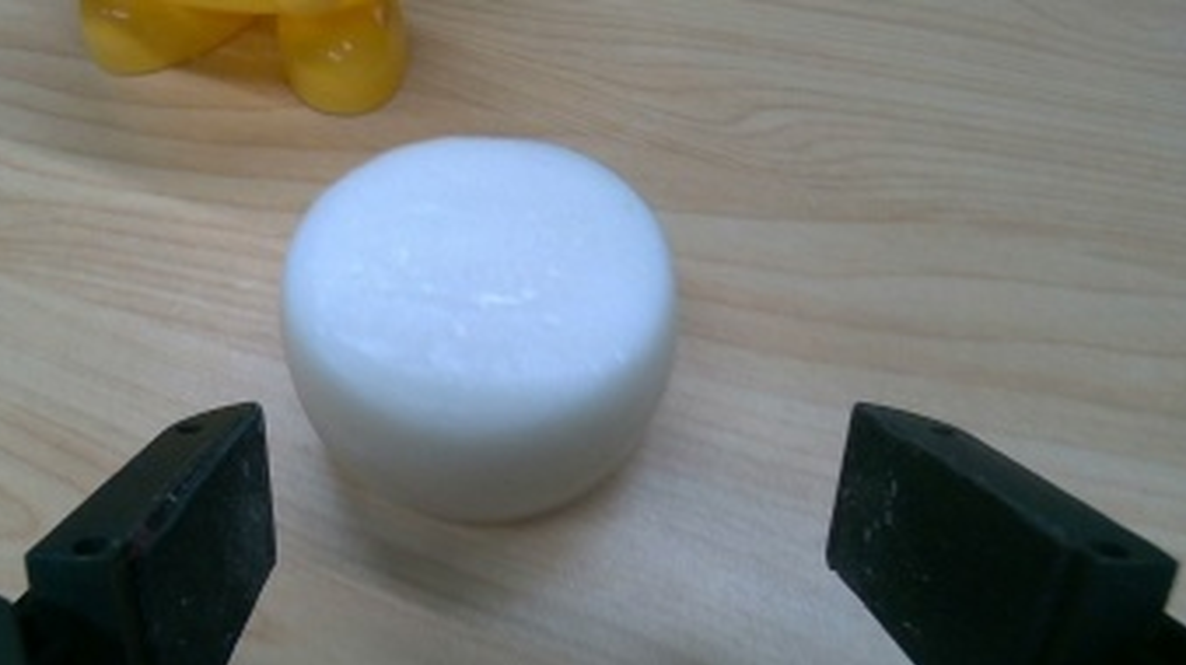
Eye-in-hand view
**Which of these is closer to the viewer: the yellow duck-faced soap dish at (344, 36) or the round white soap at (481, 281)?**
The round white soap.

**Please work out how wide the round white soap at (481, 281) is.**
6.0 cm.

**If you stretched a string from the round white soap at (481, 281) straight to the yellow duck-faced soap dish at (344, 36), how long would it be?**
9.9 cm.

